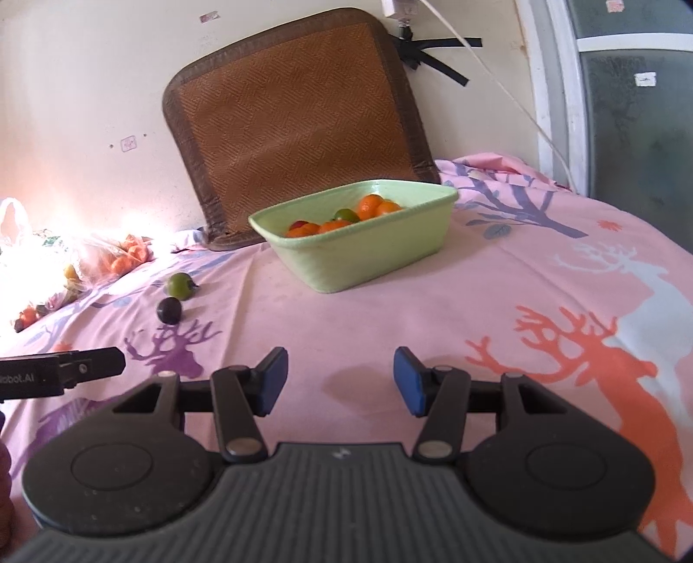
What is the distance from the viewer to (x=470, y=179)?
1.469 ft

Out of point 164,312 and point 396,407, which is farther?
point 164,312

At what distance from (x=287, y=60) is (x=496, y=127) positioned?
1.241ft

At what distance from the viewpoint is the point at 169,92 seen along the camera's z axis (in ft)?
1.357

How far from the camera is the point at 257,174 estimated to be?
487 mm

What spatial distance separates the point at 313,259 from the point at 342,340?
6.4 centimetres

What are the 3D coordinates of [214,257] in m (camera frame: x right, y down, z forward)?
(-0.168, -0.027, 0.418)

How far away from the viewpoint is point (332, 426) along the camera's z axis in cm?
14.4

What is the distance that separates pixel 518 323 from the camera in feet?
0.579

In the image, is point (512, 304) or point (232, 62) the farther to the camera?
point (232, 62)

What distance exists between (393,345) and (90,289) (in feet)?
1.624

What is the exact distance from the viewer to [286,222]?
36.5 cm

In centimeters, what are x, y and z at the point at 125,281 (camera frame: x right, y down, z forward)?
(-31.7, 0.6, 40.7)

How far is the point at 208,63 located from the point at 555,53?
605 mm

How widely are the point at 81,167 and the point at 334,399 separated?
637 mm

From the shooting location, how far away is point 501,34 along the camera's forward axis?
1.345ft

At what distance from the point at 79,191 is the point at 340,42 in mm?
553

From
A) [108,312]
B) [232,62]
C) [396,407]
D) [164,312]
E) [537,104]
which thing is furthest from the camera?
[537,104]

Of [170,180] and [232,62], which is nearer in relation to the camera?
[232,62]

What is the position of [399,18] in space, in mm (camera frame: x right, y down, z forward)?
(99, -414, 387)

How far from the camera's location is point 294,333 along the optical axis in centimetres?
21.7

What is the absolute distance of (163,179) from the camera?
1.608ft

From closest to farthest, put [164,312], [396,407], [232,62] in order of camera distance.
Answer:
[396,407], [164,312], [232,62]
